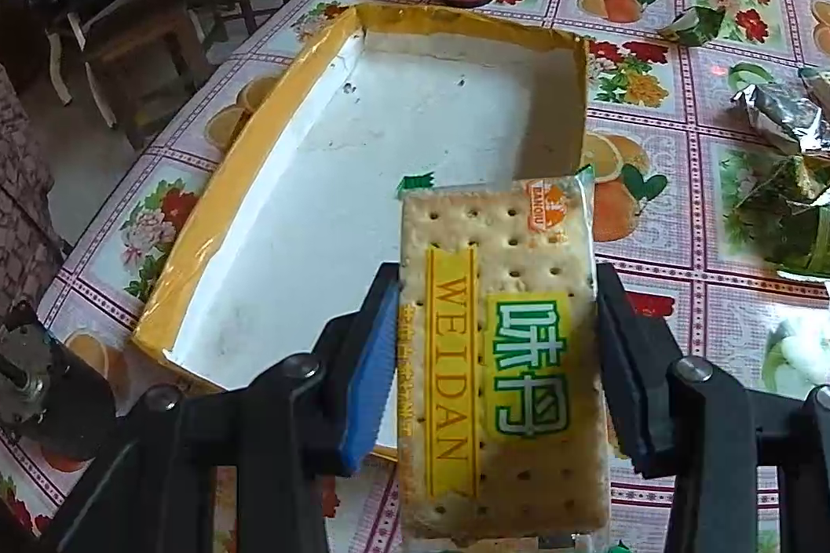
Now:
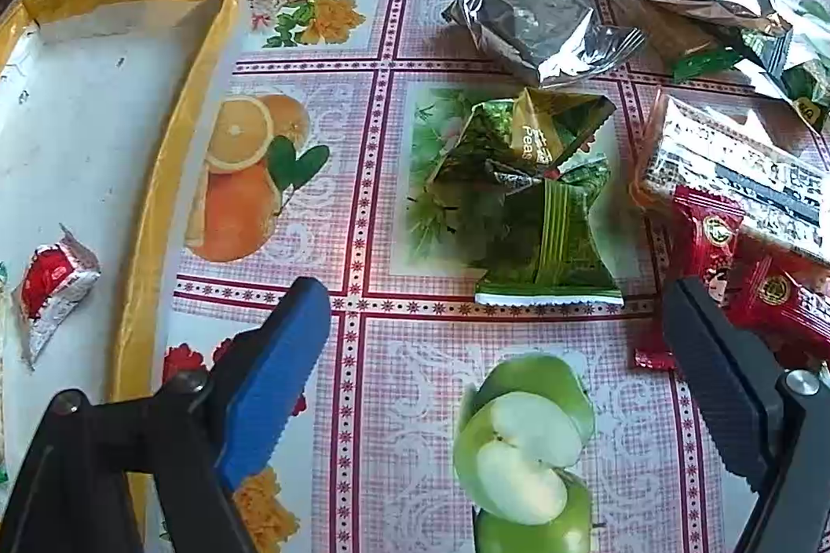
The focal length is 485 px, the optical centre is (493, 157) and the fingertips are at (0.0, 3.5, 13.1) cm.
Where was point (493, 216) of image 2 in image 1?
[774, 232]
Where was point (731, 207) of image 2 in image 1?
out of view
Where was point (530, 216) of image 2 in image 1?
[808, 228]
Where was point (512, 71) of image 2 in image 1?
[776, 144]
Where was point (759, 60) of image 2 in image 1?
out of view
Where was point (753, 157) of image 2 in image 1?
out of view
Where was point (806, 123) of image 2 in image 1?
out of view
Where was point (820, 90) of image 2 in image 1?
out of view
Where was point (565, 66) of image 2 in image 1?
[809, 144]
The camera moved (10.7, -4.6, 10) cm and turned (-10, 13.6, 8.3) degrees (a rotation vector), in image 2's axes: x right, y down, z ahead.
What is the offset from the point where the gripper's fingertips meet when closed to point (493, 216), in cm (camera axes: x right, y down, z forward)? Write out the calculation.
Same point in image 1: (774, 232)
Lens distortion: too large to triangulate
Estimated depth ≈ 19.2 cm
Right of the camera = (x − centre x) × depth ÷ focal length = (493 − 493) × 19.2 ÷ 485 = 0.0 cm
Down from the camera = (y − centre y) × depth ÷ focal length = (216 − 157) × 19.2 ÷ 485 = 2.3 cm
Offset = (right, down, depth) − fingertips = (0.0, 2.3, 19.2) − (0.0, 3.5, 13.1) = (0.0, -1.2, 6.1) cm
Between the fingers? no
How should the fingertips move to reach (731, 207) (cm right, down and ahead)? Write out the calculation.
Same point in image 1: out of view, so can't triangulate
Estimated depth ≈ 17.5 cm
Right of the camera ≈ 9.4 cm
Down from the camera ≈ 2.0 cm
Offset = (right, down, depth) − fingertips = (9.4, 2.0, 17.5) − (0.0, 3.5, 13.1) = (9.4, -1.5, 4.4) cm
Between the fingers? no
